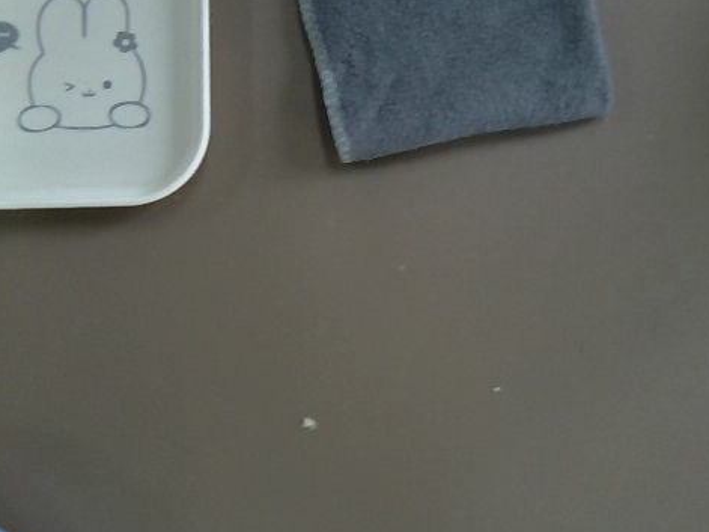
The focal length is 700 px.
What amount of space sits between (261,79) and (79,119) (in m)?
0.084

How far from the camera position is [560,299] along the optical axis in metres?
0.308

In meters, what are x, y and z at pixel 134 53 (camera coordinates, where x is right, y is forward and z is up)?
(-0.099, 0.311, 0.095)

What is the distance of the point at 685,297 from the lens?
1.004 feet

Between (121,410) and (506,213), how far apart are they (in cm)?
19.3

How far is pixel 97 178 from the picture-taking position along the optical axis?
0.311 metres

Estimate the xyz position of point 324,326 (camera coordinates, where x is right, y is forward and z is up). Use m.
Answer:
(-0.013, 0.311, -0.027)

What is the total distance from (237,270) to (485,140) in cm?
12.5

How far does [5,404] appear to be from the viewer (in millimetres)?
314

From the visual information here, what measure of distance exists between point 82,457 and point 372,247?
6.29 inches

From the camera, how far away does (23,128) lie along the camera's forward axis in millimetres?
313

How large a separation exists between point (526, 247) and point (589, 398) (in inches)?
2.82

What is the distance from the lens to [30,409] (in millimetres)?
314

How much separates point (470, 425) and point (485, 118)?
0.134 meters

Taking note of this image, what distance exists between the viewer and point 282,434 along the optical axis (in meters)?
0.310

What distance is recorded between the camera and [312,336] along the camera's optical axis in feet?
1.020

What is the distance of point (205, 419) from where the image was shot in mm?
311

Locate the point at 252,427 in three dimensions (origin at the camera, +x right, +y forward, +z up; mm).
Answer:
(-45, 311, -72)
